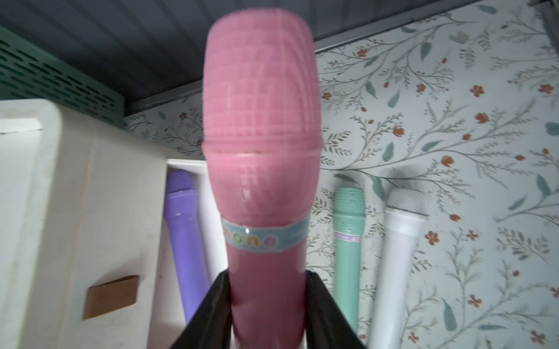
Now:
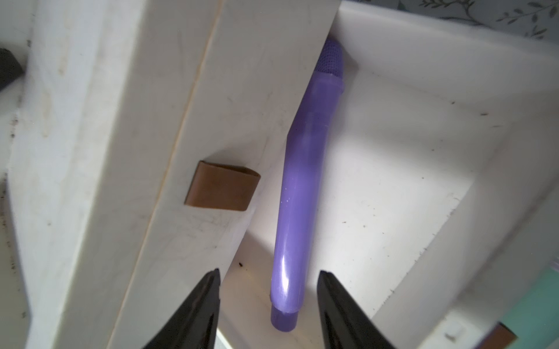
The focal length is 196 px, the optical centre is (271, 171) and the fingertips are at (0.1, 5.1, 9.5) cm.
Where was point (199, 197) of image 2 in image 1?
[92, 310]
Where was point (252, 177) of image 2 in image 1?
[132, 280]
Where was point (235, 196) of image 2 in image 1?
[122, 297]
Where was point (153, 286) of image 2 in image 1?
out of view
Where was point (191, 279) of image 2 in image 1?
out of view
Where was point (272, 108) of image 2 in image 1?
[137, 233]
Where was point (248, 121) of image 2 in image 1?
[120, 249]
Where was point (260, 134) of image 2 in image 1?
[134, 250]
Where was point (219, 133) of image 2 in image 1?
[99, 266]
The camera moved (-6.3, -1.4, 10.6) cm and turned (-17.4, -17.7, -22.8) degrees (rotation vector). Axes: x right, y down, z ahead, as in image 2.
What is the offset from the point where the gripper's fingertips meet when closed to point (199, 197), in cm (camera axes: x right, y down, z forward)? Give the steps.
Same point in image 1: (92, 310)
Lens distortion: small, but non-square pixels can throw off triangulation
Estimated depth ≈ 8.5 cm
Right of the camera = (x - centre x) · depth / focal length = (199 - 271) · 8.5 / 196 = -3.1 cm
Down from the camera = (y - centre y) · depth / focal length = (197 - 171) · 8.5 / 196 = 1.1 cm
Offset = (right, down, depth) - fingertips = (-3.1, 1.1, 8.5) - (0.1, 5.1, 9.5) = (-3.2, -4.0, -1.0) cm
Between the fingers? no
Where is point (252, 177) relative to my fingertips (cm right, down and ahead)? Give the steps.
Same point in image 1: (132, 280)
Lens distortion: small
With the camera's turn undone = (132, 280) rotated by (17.4, 17.7, 22.8) degrees = (201, 165)
Disparity in x = 201 - 252 = -51 px
Pixels from centre = 201 - 271 = -70 px
Depth = (focal length · move right - pixels from centre · move ahead) / disparity = (196 · (-6.3) - (-70) · 10.6) / (-51) = (-1234.8 - (-742)) / (-51) = -492.8 / (-51) = 9.7 cm
Right of the camera = (x - centre x) · depth / focal length = (252 - 271) · 9.7 / 196 = -0.9 cm
Down from the camera = (y - centre y) · depth / focal length = (177 - 171) · 9.7 / 196 = 0.3 cm
Offset = (right, down, depth) - fingertips = (-0.9, 0.3, 9.7) - (0.1, 5.1, 9.5) = (-1.0, -4.8, 0.2) cm
Between the fingers? no
